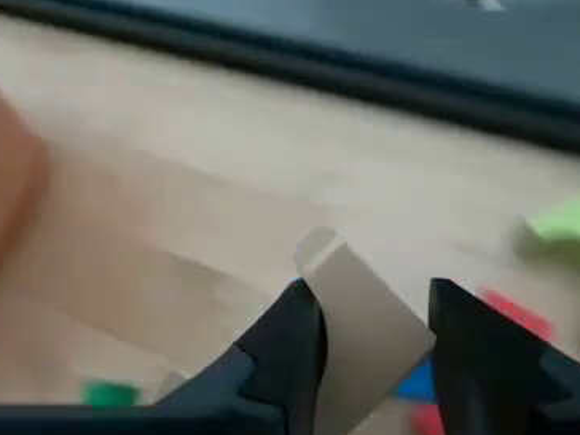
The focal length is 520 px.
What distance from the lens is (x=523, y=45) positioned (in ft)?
3.95

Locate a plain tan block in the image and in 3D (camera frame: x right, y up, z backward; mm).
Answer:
(354, 337), at (12, -22, -95)

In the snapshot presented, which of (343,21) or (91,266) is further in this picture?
(343,21)

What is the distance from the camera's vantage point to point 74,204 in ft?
0.96

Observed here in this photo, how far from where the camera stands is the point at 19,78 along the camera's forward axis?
33.9 cm

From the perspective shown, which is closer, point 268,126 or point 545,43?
point 268,126

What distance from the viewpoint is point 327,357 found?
0.10 metres

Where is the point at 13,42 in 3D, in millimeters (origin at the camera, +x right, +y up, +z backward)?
(-185, 118, -354)

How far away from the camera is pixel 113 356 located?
254 mm

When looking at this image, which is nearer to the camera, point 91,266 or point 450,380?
point 450,380

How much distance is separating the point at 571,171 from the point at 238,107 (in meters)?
0.18

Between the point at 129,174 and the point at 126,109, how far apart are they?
45mm

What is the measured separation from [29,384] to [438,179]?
0.22 m

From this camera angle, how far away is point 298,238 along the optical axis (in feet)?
0.84

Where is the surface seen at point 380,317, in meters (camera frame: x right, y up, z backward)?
(0.017, -0.019, -0.095)

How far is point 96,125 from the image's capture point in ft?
1.02

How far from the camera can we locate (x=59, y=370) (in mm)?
257

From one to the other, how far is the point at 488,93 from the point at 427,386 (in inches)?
5.63
